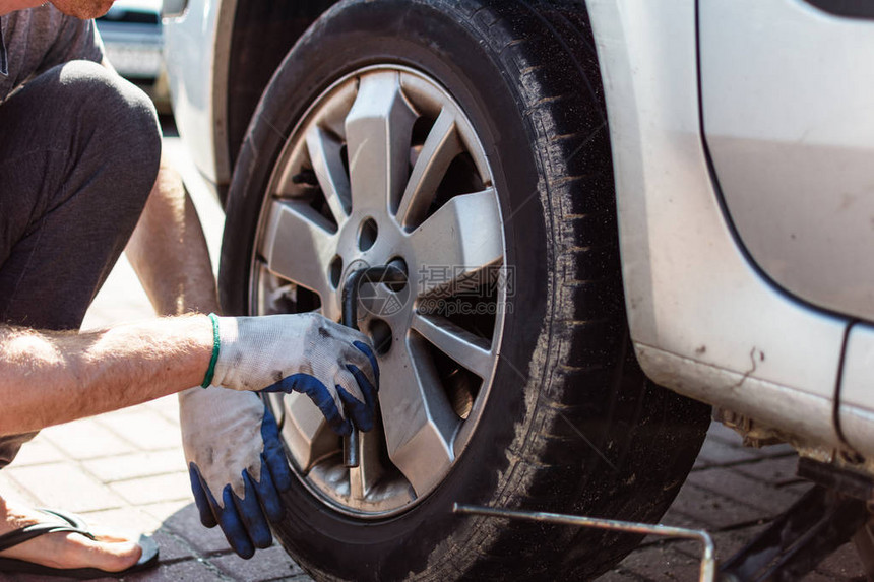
the work glove at x=300, y=364 distance from lens ... 4.4 ft.
distance the alloy wheel rim at x=418, y=330 to the spot at x=50, y=455 ... 2.1 ft.
depth to the alloy wheel rim ... 4.6 ft.
the lug wrench vs the spot at x=50, y=455 nearer ... The lug wrench.
